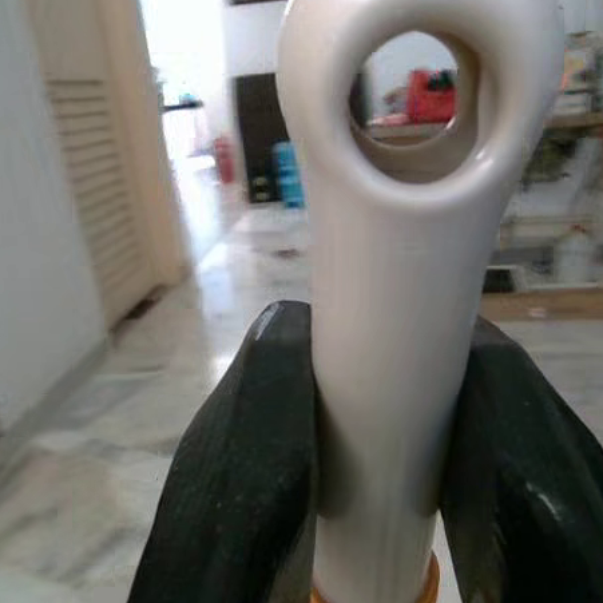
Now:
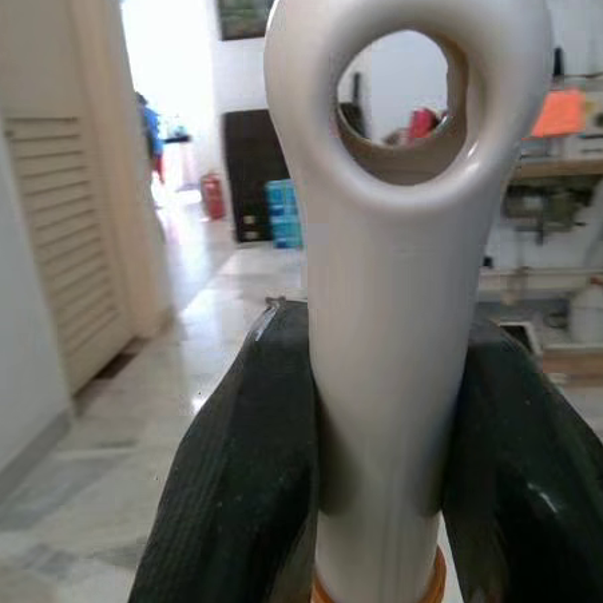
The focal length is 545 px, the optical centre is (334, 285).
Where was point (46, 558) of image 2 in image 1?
[99, 448]
